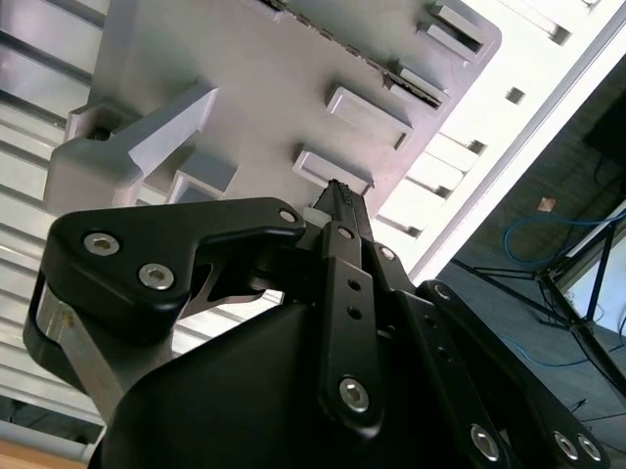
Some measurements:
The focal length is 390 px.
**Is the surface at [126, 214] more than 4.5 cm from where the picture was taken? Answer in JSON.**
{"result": true}

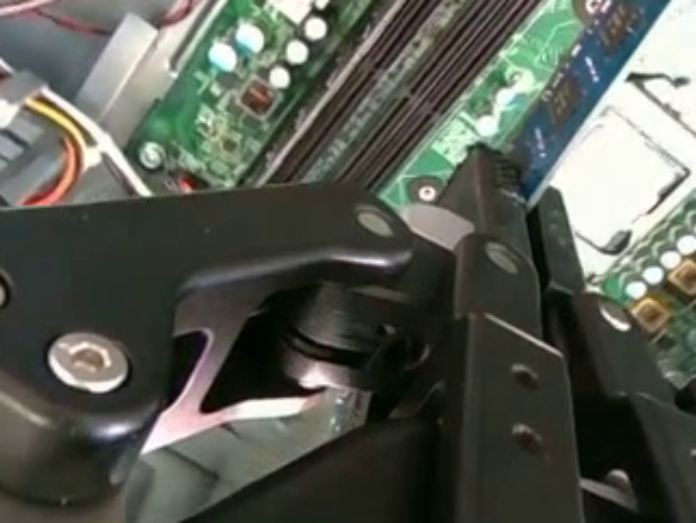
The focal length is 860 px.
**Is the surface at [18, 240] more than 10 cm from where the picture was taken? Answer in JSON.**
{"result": false}

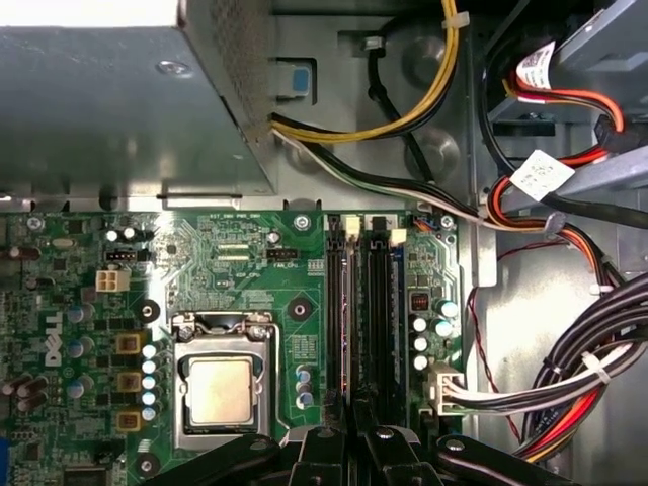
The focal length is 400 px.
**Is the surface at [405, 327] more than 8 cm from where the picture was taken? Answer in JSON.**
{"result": true}

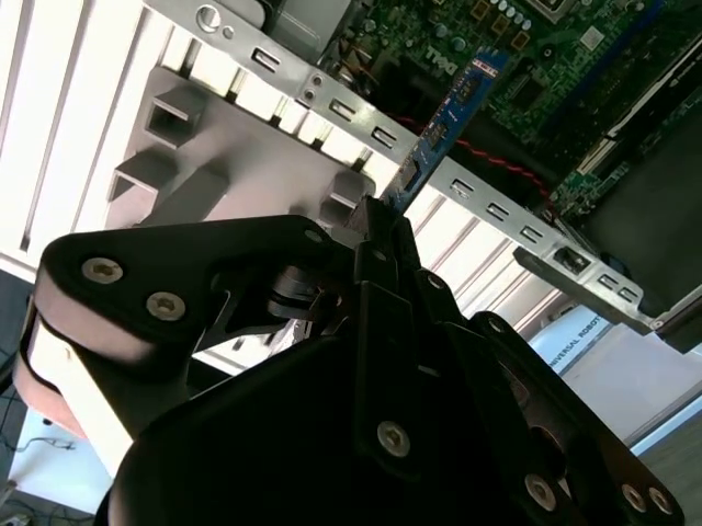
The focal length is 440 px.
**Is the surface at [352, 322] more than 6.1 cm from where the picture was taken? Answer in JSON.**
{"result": true}

